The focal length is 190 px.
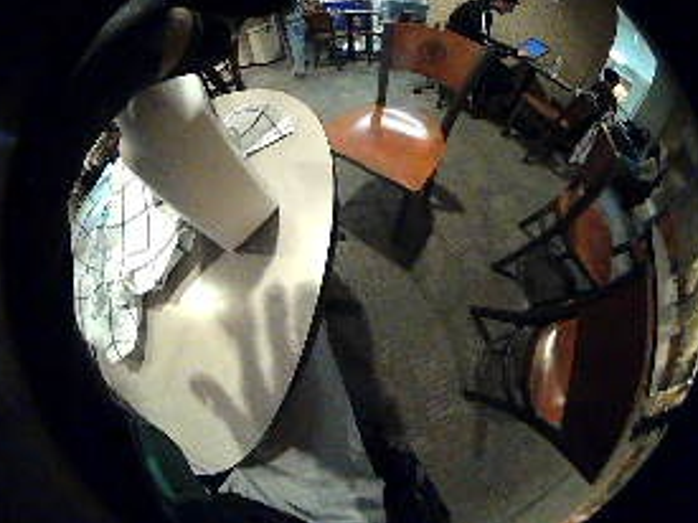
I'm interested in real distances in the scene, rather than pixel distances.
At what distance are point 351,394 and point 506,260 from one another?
0.93 m

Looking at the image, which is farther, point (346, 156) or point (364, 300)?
point (364, 300)

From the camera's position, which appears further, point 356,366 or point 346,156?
point 356,366

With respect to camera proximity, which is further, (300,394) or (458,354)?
(458,354)

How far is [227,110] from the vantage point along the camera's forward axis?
279mm

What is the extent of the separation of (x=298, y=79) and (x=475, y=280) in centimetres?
250.3

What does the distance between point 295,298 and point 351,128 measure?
66.7 cm

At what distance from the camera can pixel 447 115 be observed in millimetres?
506

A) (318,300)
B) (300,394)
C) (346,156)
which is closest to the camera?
(318,300)

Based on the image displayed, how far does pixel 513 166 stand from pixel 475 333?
1.24 metres

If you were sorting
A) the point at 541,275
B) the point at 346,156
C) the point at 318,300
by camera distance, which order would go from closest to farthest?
1. the point at 318,300
2. the point at 346,156
3. the point at 541,275

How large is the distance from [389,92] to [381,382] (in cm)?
209.8

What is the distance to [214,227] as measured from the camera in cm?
12.9

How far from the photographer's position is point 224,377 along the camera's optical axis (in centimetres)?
13.9

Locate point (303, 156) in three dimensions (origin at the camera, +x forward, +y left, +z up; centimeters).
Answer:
(20.6, 5.7, 12.3)

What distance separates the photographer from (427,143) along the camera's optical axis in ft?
1.79

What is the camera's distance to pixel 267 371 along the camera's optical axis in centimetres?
13.8

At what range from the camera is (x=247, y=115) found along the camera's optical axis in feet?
0.85

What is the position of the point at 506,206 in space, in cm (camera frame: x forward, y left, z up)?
(90.5, -95.7, 32.5)

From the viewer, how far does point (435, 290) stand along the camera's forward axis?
82.7cm

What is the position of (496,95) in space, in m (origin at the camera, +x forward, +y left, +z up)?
(0.934, -1.200, 1.397)

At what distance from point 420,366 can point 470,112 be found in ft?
6.47

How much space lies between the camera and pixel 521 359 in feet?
2.05
